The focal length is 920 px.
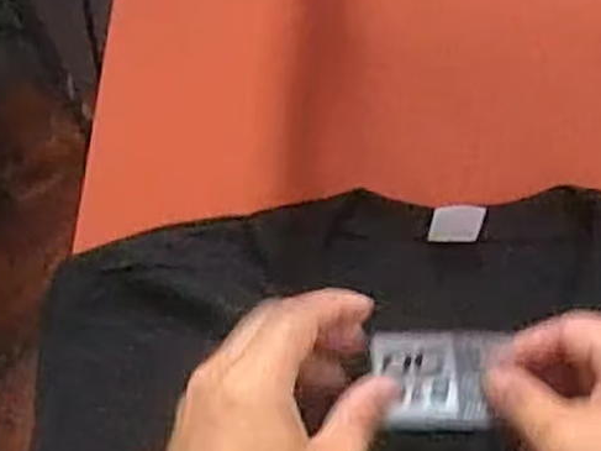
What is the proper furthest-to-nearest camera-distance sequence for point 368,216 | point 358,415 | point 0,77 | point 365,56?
1. point 0,77
2. point 365,56
3. point 368,216
4. point 358,415

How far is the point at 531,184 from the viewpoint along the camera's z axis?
51.2 centimetres

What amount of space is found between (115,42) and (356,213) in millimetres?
184

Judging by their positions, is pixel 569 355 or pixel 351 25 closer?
pixel 569 355

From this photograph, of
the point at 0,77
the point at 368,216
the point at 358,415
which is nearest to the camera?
the point at 358,415

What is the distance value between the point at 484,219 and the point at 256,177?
0.13 metres

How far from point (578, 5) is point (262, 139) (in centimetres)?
21.6

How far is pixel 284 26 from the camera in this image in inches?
22.21

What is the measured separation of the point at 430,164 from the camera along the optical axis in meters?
0.52

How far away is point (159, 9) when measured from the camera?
565 millimetres

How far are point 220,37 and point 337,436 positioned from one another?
0.906 feet

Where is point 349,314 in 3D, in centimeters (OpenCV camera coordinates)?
(2.2, 4.0, 41.5)

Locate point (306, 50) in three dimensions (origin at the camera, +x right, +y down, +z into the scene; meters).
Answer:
(0.004, -0.105, 0.557)

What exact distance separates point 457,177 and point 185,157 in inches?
6.09

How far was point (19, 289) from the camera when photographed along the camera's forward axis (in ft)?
3.24

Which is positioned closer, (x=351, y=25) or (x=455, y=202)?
(x=455, y=202)

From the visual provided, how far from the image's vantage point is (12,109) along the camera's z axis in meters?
0.96

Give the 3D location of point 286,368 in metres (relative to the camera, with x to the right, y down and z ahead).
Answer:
(-0.006, 0.059, 0.380)

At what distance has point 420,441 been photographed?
45.0 centimetres

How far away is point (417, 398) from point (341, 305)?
69mm

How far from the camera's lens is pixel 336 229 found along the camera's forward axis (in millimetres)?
498

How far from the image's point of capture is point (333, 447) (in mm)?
379

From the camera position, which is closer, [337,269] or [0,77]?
[337,269]
